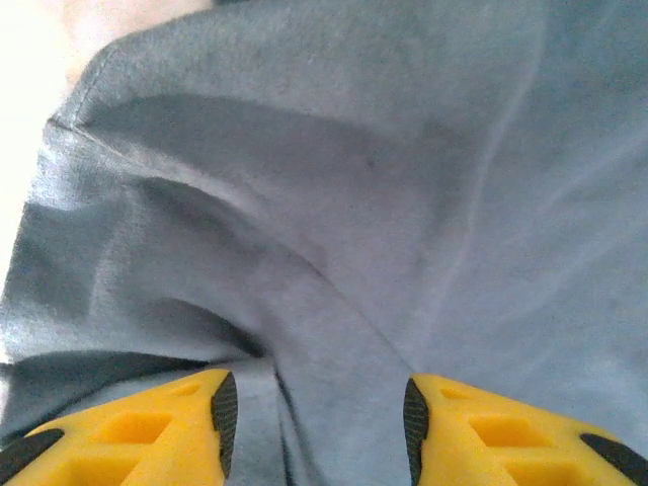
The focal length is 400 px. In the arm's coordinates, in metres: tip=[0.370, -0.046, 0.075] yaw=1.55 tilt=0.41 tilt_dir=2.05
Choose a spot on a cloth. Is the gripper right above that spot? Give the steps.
Cloth: pixel (327, 199)
Spot straight below the gripper: (262, 298)
Error right in the image ~ 0.024 m
Error up in the image ~ 0.036 m
Image right, in the arm's axes = (cos(yaw), sin(yaw)) = (cos(1.55), sin(1.55)) = (0.021, 1.000)
Image up, in the arm's axes = (-sin(yaw), cos(yaw)) = (-1.000, 0.021)
Move = error right * image right + error up * image up = 0.024 * (0.021, 1.000) + 0.036 * (-1.000, 0.021) = (-0.035, 0.025) m
Goal = tip + move = (0.370, -0.046) + (-0.035, 0.025) = (0.335, -0.021) m
Distance to move = sqrt((-0.035)**2 + 0.025**2) = 0.043 m
Lined up (within 0.02 m)? 0.043 >= 0.02, so no
